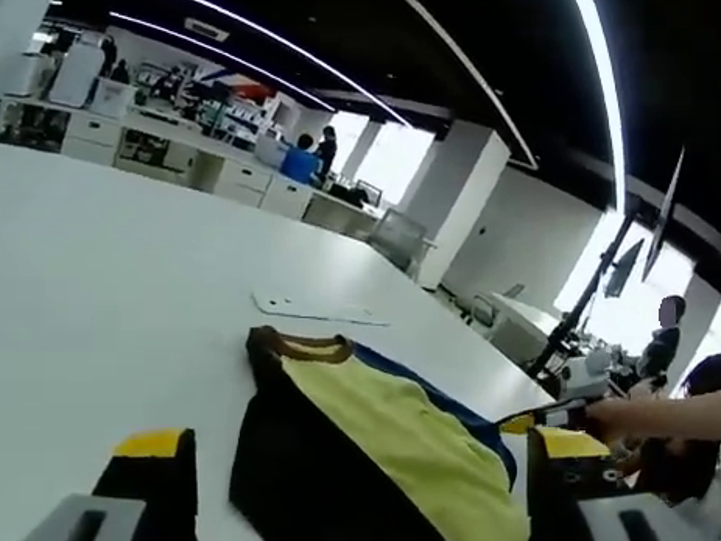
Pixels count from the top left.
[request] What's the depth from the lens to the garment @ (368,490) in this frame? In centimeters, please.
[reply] approximately 22.6 cm
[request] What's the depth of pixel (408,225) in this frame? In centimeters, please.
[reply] approximately 307.6 cm
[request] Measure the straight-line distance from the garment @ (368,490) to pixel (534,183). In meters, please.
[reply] approximately 5.490 m
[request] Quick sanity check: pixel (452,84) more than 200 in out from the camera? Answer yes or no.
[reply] no
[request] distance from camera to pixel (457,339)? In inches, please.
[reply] approximately 32.1 in
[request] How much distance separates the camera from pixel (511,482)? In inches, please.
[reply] approximately 12.9 in
